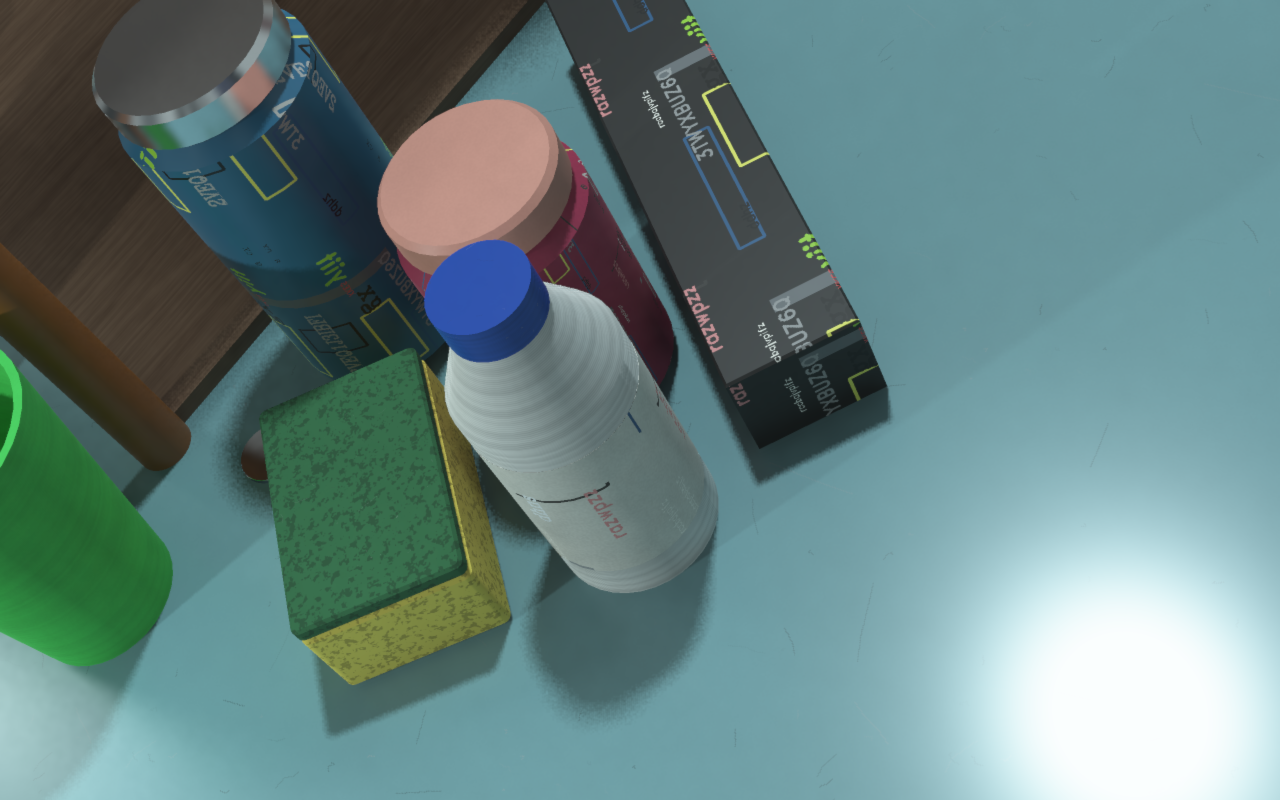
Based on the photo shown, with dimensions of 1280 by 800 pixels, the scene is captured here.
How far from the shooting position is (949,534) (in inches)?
20.95

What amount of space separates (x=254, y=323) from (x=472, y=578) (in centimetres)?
17.2

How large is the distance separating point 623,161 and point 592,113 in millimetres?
76

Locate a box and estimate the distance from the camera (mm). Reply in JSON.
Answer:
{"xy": [720, 215], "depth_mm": 576}

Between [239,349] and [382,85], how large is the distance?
0.121 m

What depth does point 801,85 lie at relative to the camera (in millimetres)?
646

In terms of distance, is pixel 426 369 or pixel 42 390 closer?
pixel 426 369

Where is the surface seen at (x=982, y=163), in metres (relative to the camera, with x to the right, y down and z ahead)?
(0.112, -0.077, 0.600)

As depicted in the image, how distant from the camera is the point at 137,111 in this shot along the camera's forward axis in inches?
20.80

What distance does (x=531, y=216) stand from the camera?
51.3cm

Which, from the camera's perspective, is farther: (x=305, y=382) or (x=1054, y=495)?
(x=305, y=382)

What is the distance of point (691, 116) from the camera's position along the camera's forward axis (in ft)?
1.978

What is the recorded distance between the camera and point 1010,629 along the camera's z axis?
1.674 feet

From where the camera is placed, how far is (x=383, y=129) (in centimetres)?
69.6

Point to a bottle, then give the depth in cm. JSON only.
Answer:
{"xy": [570, 420], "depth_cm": 48.6}

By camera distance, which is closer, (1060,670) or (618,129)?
(1060,670)

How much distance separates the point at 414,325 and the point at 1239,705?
289 mm

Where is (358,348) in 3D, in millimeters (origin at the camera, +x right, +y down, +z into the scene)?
(-94, -17, 614)

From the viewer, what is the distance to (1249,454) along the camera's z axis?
1.687ft
